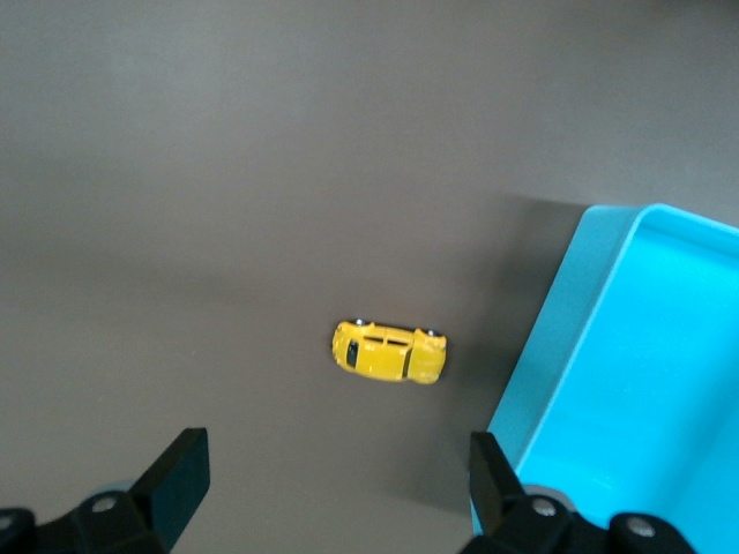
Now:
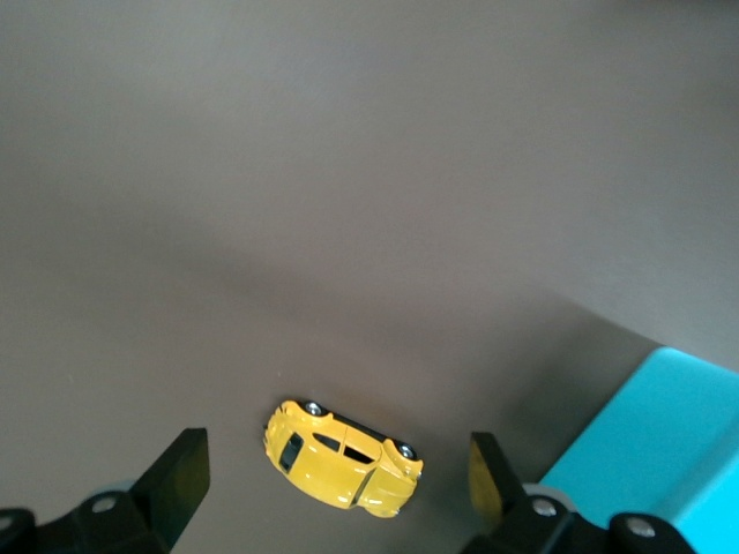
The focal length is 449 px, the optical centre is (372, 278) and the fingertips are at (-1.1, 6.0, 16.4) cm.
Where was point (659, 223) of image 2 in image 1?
[560, 121]
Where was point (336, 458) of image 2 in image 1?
[383, 349]
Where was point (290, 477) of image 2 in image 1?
[356, 371]
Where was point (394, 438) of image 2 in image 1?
[421, 327]
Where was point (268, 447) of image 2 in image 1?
[337, 357]
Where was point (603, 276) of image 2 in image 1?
[531, 170]
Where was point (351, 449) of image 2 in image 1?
[392, 340]
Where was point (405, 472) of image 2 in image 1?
[435, 346]
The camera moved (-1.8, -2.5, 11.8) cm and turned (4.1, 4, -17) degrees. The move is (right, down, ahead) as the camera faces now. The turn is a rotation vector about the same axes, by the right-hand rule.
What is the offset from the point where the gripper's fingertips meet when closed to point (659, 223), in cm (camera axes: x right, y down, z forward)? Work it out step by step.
Same point in image 1: (560, 121)
Lens distortion: small
Without the rotation = (560, 121) rotated by (-4.1, -4, 17) degrees = (553, 214)
Shift in x = 553 - 659 = -106 px
Pixels from centre = 553 - 372 = 181 px
Depth = (focal length * move right - pixels from centre * move ahead) / shift = (449 * (-1.8) - 181 * 11.8) / (-106) = (-808.2 - 2135.8) / (-106) = -2944 / (-106) = 27.8 cm
Right of the camera ~ 18.0 cm
Down from the camera ~ -3.5 cm
From the fingertips = (right, down, depth) - fingertips = (18.0, -3.5, 27.8) - (-1.1, 6.0, 16.4) = (19.1, -9.5, 11.4) cm
Between the fingers? no
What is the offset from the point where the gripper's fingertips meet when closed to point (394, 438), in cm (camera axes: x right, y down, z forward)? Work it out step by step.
Same point in image 1: (421, 327)
Lens distortion: small
Without the rotation = (421, 327) rotated by (-4.1, -4, 17) degrees = (369, 367)
Shift in y = 367 - 438 = -71 px
Pixels from centre = 367 - 278 = 89 px
Depth = (focal length * move down - pixels from centre * move ahead) / shift = (449 * (-2.5) - 89 * 11.8) / (-71) = (-1122.5 - 1050.2) / (-71) = -2172.7 / (-71) = 30.6 cm
Right of the camera = (x - centre x) * depth / focal length = (394 - 372) * 30.6 / 449 = 1.5 cm
Down from the camera = (y - centre y) * depth / focal length = (438 - 278) * 30.6 / 449 = 10.9 cm
From the fingertips = (right, down, depth) - fingertips = (1.5, 10.9, 30.6) - (-1.1, 6.0, 16.4) = (2.6, 4.9, 14.2) cm
Between the fingers? no
